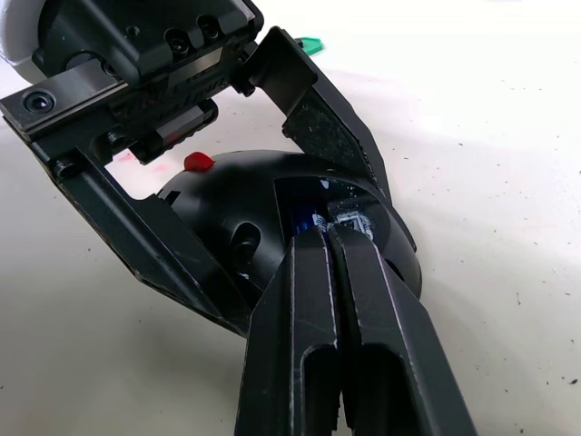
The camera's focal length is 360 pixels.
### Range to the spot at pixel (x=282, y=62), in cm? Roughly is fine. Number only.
13

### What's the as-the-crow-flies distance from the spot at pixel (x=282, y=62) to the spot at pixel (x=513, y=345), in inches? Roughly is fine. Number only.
5

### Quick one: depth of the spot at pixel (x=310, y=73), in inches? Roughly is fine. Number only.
5

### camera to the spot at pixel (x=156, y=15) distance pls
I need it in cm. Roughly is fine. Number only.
9

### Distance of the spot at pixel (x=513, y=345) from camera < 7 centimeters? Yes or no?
No

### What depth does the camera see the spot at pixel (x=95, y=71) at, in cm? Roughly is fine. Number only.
9

